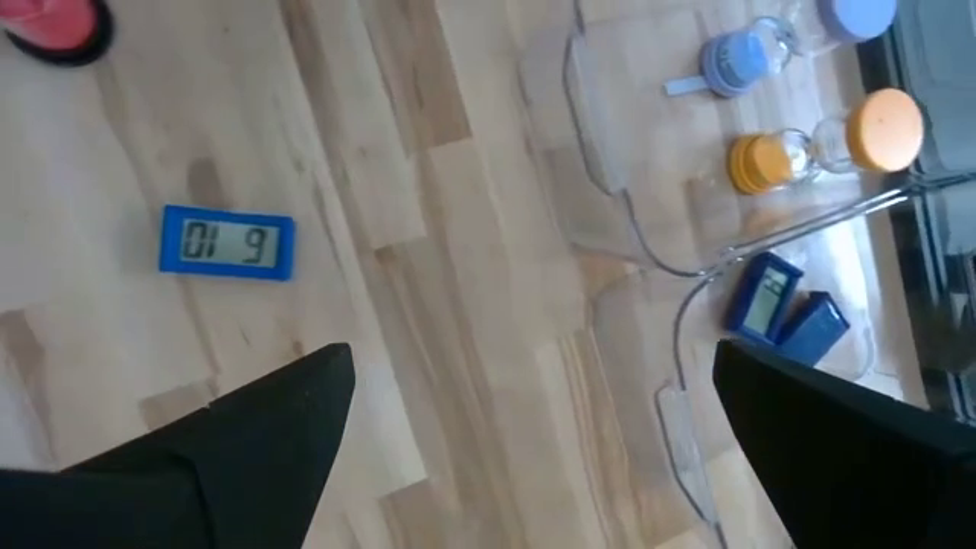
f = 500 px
**Which side of the blue clock at (221, 243), left or right as the camera sees it, would you poke so that it slides farther from the top cap at (856, 23)?**
right

**Would telling the robot to swing its gripper rightward in the camera frame send it toward it or away from it, with respect to the blue clock at (221, 243)?**
away from it

